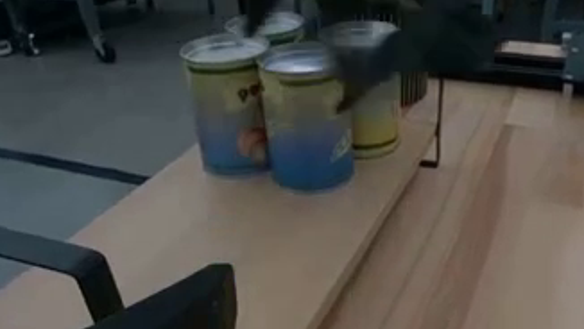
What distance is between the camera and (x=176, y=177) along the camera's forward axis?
0.491 m

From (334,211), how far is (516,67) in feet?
1.414

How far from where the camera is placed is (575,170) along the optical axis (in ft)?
1.720

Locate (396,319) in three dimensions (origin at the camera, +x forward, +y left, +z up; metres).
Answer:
(0.383, -0.071, -0.105)

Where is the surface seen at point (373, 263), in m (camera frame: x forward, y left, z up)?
(0.438, -0.063, -0.076)

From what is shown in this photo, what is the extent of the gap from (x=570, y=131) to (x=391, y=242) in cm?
27.8

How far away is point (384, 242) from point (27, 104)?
10.369 ft

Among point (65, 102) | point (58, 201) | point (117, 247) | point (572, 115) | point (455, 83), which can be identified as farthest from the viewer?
point (65, 102)

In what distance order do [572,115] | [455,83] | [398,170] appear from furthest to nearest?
[455,83] → [572,115] → [398,170]

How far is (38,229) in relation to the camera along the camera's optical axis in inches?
86.18

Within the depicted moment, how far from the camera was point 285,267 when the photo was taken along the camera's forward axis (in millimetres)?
375

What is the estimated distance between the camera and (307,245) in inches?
15.53

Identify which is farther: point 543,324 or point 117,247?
point 117,247

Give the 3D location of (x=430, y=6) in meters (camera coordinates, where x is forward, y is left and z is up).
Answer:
(0.282, -0.068, 0.078)

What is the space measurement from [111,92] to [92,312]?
129.88 inches

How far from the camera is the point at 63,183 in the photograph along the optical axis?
8.165 feet

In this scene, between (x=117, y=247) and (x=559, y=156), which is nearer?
(x=117, y=247)

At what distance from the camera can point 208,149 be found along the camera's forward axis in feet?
1.577

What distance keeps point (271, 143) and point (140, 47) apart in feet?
12.273

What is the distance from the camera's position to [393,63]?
11.90 inches

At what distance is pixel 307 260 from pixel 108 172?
227.3cm

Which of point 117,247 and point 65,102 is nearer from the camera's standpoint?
point 117,247

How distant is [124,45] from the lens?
401.6cm
